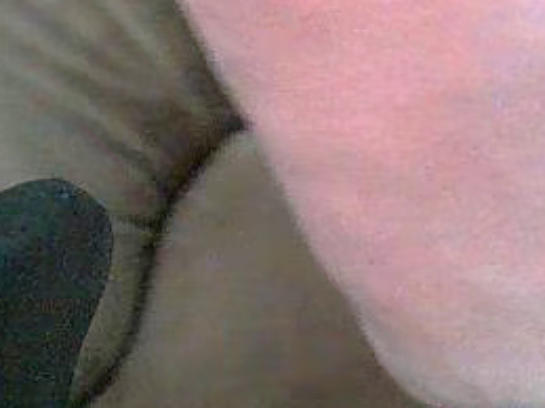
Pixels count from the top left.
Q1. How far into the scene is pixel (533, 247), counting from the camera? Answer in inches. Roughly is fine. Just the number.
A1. 14

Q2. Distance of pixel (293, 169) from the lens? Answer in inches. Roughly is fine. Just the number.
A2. 15

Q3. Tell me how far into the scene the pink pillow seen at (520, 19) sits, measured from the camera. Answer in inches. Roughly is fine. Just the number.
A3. 11

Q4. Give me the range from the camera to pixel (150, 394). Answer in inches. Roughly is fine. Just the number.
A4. 23

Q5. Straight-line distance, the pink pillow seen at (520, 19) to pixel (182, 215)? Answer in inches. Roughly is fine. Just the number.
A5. 17

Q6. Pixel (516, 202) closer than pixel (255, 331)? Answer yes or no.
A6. yes

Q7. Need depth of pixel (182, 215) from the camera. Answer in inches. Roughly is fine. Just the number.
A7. 27

